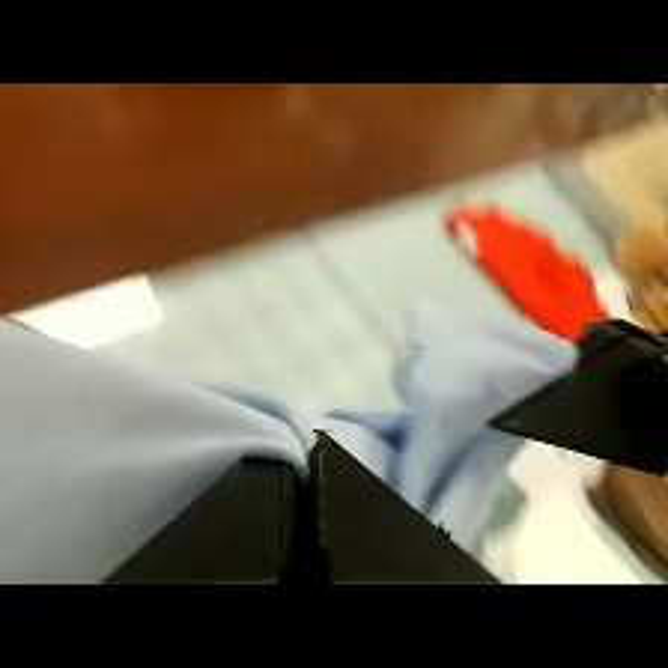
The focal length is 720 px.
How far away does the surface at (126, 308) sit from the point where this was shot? ~73.7cm
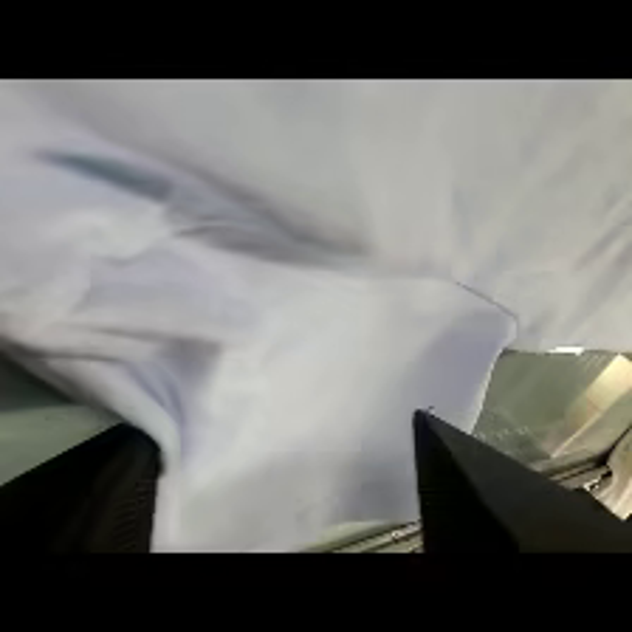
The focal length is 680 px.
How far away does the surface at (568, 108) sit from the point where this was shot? ~19.7cm
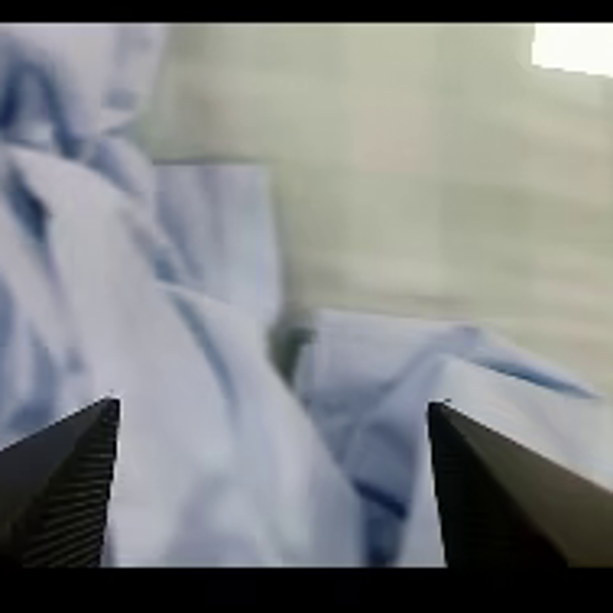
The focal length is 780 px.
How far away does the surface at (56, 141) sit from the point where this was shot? ~31.7cm
